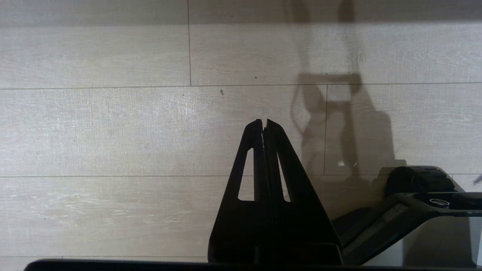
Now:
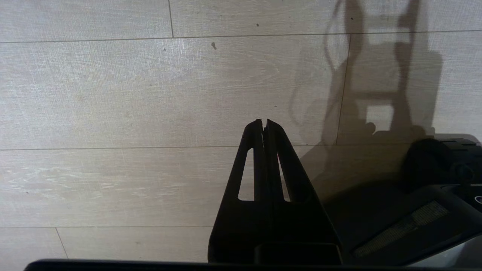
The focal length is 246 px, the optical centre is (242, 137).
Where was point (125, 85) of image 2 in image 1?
[149, 122]
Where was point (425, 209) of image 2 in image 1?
[392, 209]
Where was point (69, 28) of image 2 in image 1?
[112, 78]
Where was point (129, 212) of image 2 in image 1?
[135, 240]
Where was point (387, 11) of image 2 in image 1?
[352, 69]
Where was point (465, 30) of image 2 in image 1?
[412, 83]
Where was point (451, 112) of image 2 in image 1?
[416, 147]
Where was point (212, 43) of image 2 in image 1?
[220, 90]
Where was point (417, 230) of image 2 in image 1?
[387, 225]
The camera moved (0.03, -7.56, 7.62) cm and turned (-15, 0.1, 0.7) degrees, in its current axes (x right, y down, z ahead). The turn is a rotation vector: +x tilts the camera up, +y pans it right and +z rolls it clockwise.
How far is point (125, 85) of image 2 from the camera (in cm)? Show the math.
In image 1: (149, 122)
Lens distortion: small
Corrected for the turn = (149, 122) rotated by (15, -0.1, -0.7) degrees = (143, 56)
Disparity in y = 56 − 85 = -29 px
Pixels from centre = 56 − 137 = -81 px
Depth = (focal length × move down − pixels from centre × move ahead) / disparity = (246 × (-7.56) − (-81) × 7.62) / (-29) = (-1859.76 − (-617.22)) / (-29) = -1242.54 / (-29) = 42.8 cm
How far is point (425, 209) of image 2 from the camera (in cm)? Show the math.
In image 1: (392, 209)
Lens distortion: small
Corrected for the turn = (392, 209) rotated by (15, -0.1, -0.7) degrees = (386, 141)
Disparity in y = 141 − 209 = -68 px
Pixels from centre = 141 − 137 = 4 px
Depth = (focal length × move down − pixels from centre × move ahead) / disparity = (246 × (-7.56) − 4 × 7.62) / (-68) = (-1859.76 − 30.48) / (-68) = -1890.24 / (-68) = 27.8 cm
